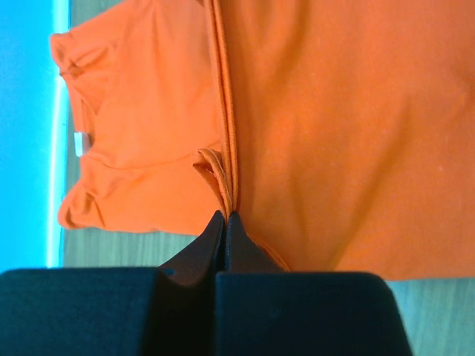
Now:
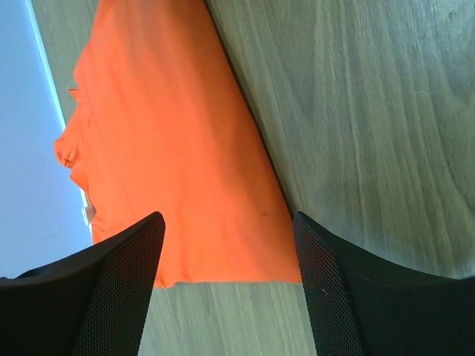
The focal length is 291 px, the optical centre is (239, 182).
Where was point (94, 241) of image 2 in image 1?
[84, 179]
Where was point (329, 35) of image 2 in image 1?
out of view
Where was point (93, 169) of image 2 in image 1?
[124, 86]
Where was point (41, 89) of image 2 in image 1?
out of view
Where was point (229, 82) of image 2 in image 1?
out of view
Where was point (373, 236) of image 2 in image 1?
out of view
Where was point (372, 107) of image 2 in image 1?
out of view
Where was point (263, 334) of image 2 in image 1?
hidden
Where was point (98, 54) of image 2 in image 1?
out of view
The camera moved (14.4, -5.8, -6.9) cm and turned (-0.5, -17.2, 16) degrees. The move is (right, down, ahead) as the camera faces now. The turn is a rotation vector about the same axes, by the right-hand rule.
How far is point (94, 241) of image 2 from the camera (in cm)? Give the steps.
Match in image 1: (84, 179)
Lens distortion: small
With the camera's turn undone = (84, 179) rotated by (0.5, 17.2, -16) degrees = (186, 204)
Parallax in x = 186 - 94 = 92 px
Pixels from centre = 186 - 239 = -53 px
Depth = (focal length × move right - pixels from centre × move ahead) / parallax = (291 × 14.4 - (-53) × (-6.9)) / 92 = (4190.4 - 365.7) / 92 = 3824.7 / 92 = 41.6 cm
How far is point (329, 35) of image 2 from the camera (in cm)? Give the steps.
Match in image 1: out of view, so can't triangulate
Estimated depth ≈ 13.4 cm
